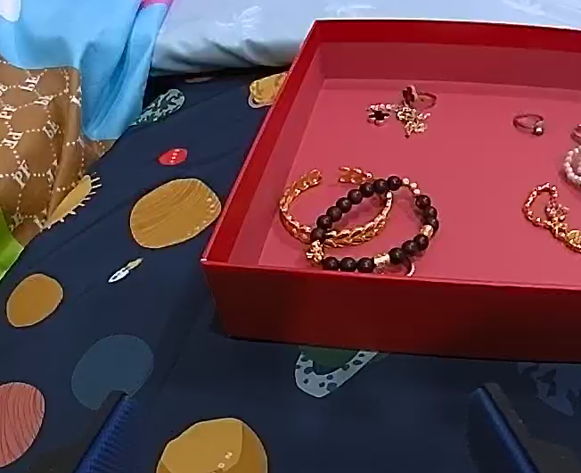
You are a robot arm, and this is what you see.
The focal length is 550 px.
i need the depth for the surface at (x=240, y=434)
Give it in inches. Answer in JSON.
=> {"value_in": 8.2}
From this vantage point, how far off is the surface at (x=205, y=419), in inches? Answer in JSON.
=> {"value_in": 8.5}
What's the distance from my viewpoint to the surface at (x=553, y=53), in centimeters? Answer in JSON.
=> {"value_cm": 34.1}
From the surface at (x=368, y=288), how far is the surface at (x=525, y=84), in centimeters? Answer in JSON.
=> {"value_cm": 25.4}
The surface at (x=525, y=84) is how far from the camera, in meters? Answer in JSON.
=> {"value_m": 0.362}
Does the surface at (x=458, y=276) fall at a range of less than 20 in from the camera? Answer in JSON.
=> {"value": true}
